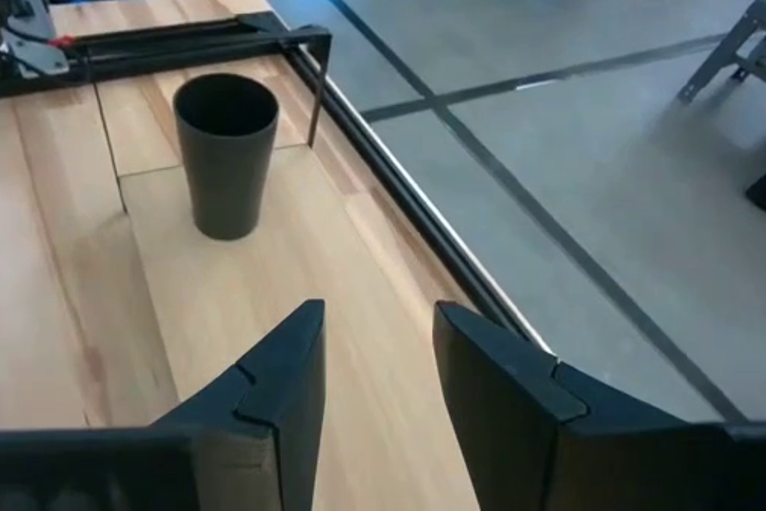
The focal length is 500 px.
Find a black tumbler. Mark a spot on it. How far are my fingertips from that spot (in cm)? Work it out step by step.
Where the fingertips would meet: at (393, 320), depth ≈ 10.9 cm
Black tumbler: at (228, 108), depth ≈ 40.3 cm
Ahead = object depth − fingertip depth = 40.3 − 10.9 = 29.4 cm
Right of the fingertips ≈ -10.6 cm
Down from the fingertips ≈ -12.2 cm
Total distance = √(ahead² + right² + down²) = √(29.4² + (-10.6)² + (-12.2)²) = 33.5 cm
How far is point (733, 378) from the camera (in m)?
1.57
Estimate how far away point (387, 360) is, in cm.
42.9
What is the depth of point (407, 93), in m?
2.31
